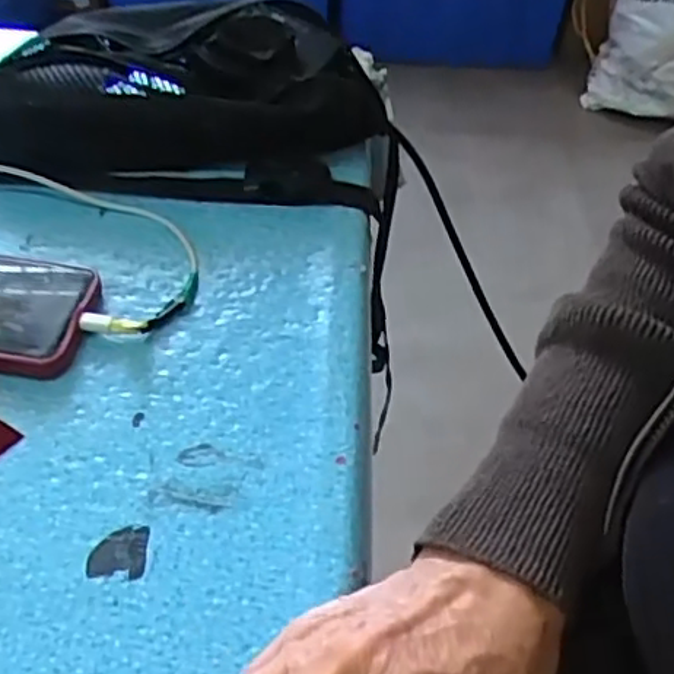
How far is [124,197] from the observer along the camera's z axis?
53.4cm

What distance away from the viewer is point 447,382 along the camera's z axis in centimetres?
130.6

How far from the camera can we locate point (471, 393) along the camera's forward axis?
4.286 feet

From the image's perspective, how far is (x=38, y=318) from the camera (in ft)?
1.44

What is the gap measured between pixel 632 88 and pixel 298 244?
5.486ft

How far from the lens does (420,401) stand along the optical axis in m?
1.30

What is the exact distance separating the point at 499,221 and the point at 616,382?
4.871ft

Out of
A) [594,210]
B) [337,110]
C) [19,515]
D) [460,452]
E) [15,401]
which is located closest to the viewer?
[19,515]

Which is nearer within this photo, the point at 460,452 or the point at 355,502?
the point at 355,502

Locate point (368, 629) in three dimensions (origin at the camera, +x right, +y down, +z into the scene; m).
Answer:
(0.010, 0.094, 0.269)

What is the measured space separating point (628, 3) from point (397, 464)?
4.096ft

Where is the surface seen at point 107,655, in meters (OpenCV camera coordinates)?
(-0.093, 0.129, 0.334)

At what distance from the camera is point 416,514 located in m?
1.22

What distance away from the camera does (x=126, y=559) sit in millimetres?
364

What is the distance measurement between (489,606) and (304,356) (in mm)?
198

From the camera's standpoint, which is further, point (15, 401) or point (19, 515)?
point (15, 401)

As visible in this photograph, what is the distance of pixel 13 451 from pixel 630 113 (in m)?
1.87

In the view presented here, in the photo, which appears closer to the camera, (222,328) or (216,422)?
(216,422)

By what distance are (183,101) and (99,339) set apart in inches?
6.55

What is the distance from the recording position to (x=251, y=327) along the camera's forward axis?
464 millimetres

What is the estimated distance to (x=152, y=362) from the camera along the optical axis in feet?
1.45

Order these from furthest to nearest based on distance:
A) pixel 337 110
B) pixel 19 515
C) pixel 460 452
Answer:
1. pixel 460 452
2. pixel 337 110
3. pixel 19 515

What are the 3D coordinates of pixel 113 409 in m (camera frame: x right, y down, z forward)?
(-0.113, 0.036, 0.421)
